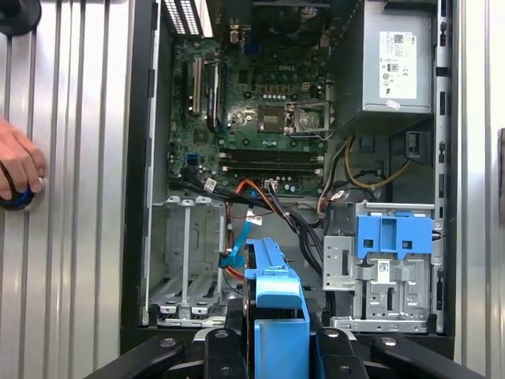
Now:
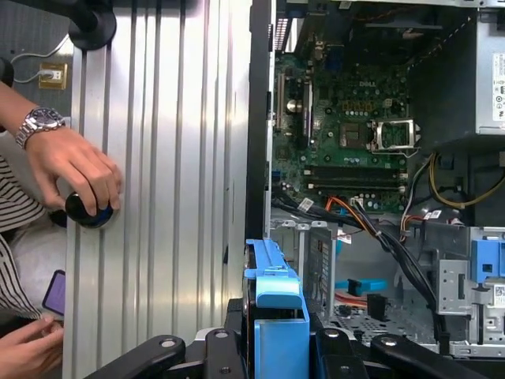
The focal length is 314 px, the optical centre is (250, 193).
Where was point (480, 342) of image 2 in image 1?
[363, 317]
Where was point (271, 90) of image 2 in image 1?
[155, 68]
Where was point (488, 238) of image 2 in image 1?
[372, 214]
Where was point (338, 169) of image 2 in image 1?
[255, 152]
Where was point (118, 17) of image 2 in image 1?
[43, 3]
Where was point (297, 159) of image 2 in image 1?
[215, 142]
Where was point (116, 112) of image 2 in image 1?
[41, 98]
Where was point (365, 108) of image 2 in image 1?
[283, 92]
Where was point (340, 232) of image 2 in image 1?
[250, 213]
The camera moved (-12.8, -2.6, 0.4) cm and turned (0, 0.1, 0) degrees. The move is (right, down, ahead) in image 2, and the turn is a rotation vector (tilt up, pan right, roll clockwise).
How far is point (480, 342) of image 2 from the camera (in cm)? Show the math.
Match in image 1: (363, 317)
Lens distortion: small
Corrected for the turn = (363, 317) rotated by (0, -0.1, 0) degrees = (362, 317)
Parallax in x = 362 − 480 = -118 px
Pixels from centre = 362 − 250 = 112 px
Depth = (focal length × move right − pixels from centre × move ahead) / parallax = (314 × (-12.8) − 112 × 0.4) / (-118) = (-4019.2 − 44.8) / (-118) = -4064 / (-118) = 34.4 cm
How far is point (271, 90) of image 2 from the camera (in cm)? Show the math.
Match in image 1: (155, 68)
Lens distortion: small
Corrected for the turn = (155, 68) rotated by (0, -0.1, 0) degrees = (154, 68)
Parallax in x = 154 − 271 = -117 px
Pixels from centre = 154 − 250 = -96 px
Depth = (focal length × move right − pixels from centre × move ahead) / parallax = (314 × (-12.8) − (-96) × 0.4) / (-117) = (-4019.2 − (-38.4)) / (-117) = -3980.8 / (-117) = 34.0 cm
